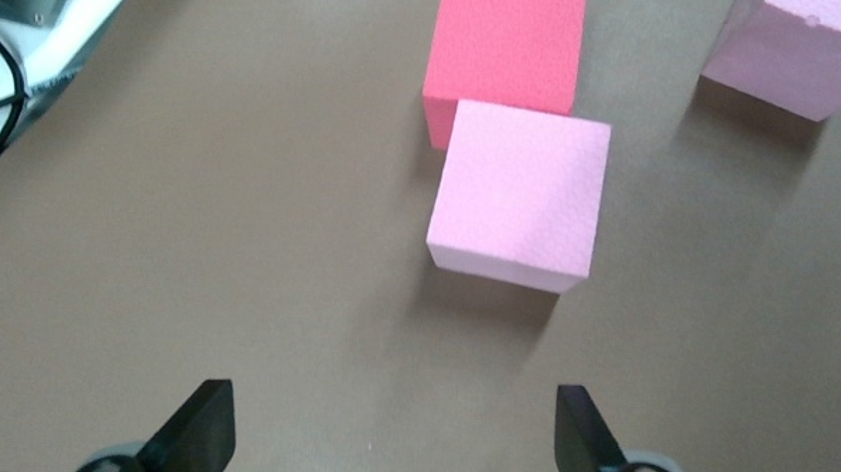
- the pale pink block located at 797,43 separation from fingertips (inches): 8
